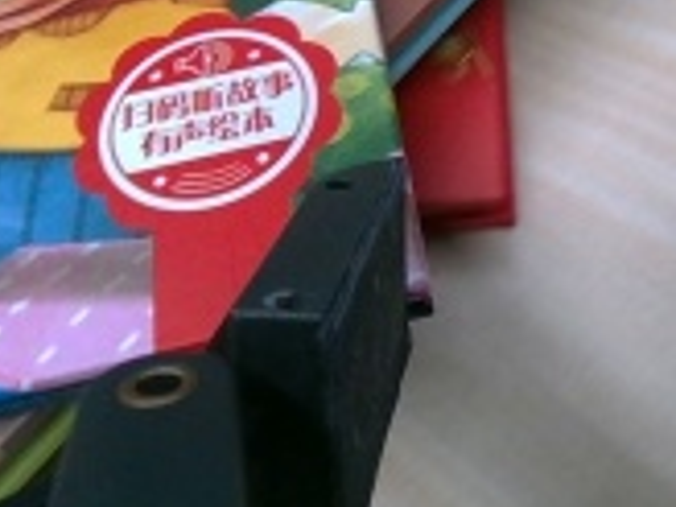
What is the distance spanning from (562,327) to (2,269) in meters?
0.081

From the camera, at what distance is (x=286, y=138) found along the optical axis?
0.108 meters

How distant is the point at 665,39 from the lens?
0.166 meters

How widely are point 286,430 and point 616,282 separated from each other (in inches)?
3.41

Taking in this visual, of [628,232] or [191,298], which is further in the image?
[628,232]

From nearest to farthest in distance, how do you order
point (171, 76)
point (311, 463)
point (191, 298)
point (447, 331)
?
point (311, 463)
point (191, 298)
point (171, 76)
point (447, 331)

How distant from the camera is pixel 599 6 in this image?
0.174 m

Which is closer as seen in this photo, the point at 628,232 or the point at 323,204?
the point at 323,204

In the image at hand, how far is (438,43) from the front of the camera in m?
0.163

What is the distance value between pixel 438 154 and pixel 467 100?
0.012 meters

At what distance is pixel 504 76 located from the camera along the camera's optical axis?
159 mm

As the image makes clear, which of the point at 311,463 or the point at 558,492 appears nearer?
the point at 311,463

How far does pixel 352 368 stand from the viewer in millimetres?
76

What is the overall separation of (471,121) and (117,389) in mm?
97

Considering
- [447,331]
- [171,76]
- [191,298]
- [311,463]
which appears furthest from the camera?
[447,331]

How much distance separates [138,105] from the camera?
0.116m

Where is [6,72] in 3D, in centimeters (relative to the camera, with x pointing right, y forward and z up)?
(-4.2, 12.5, 2.4)

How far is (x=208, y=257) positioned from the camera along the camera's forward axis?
100 millimetres

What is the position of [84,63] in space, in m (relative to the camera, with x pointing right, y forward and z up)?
(-0.032, 0.123, 0.025)

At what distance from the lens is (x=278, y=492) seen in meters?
0.076

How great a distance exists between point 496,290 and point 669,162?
4.0cm

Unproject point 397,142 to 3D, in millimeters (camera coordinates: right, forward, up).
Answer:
(7, 105, 13)
